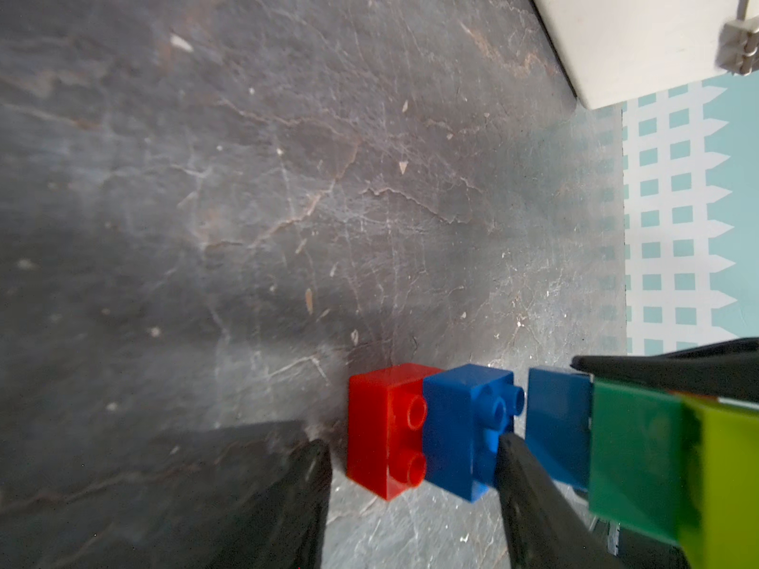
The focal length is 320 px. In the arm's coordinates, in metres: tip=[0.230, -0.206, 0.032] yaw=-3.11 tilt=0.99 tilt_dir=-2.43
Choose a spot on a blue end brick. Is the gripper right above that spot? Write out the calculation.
Blue end brick: at (474, 398)
Where the gripper would land: (403, 453)
Offset right in the image: about 0.013 m
Offset up in the image: about 0.016 m
Image right, in the arm's axes = (cos(yaw), sin(yaw)) = (cos(-3.11), sin(-3.11)) = (-1.000, -0.032)
Image up, in the arm's axes = (-sin(yaw), cos(yaw)) = (0.032, -1.000)
Move = offset right * image right + offset up * image up = 0.013 * (-1.000, -0.032) + 0.016 * (0.032, -1.000) = (-0.012, -0.016) m
New position = tip + move = (0.230, -0.206) + (-0.012, -0.016) = (0.218, -0.222) m
Length of the move = sqrt((-0.012)^2 + (-0.016)^2) = 0.02000 m
Lined up (within 0.02 m)? 0.02000 >= 0.02, so no
